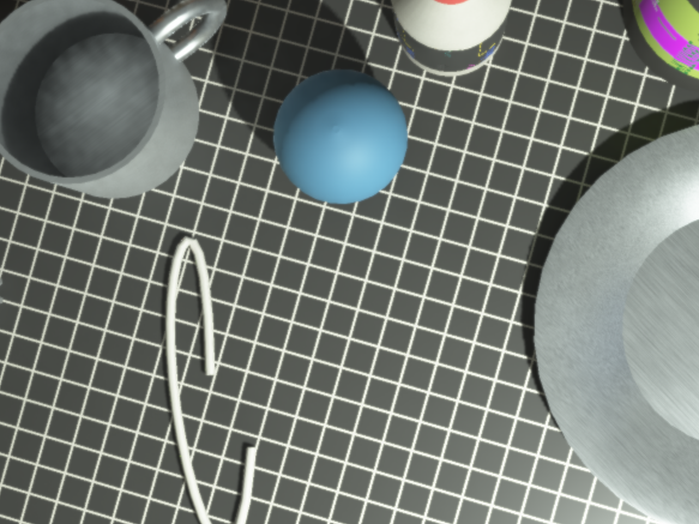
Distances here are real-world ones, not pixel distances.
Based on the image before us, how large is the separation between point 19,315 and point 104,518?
0.115 meters

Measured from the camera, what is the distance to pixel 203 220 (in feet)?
2.679

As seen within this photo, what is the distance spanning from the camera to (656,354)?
2.614 feet

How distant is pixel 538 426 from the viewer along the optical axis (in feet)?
2.636

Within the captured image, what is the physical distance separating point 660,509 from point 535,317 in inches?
4.46

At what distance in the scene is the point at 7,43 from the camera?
741 mm

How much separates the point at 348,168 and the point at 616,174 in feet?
0.459

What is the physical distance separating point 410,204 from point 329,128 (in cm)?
8.3

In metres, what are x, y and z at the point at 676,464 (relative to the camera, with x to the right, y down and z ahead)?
(0.164, 0.101, 0.789)

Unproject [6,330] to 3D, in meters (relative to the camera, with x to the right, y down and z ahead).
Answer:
(-0.180, 0.036, 0.821)

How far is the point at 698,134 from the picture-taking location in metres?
0.788

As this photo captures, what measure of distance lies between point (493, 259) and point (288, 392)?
4.96 inches

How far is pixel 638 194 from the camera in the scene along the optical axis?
2.597ft

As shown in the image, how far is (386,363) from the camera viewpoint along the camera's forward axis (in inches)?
31.84

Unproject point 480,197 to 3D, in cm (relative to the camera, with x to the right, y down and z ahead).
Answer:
(6.7, -3.3, 80.8)

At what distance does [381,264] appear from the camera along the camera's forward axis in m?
0.810

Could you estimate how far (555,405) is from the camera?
0.789 m
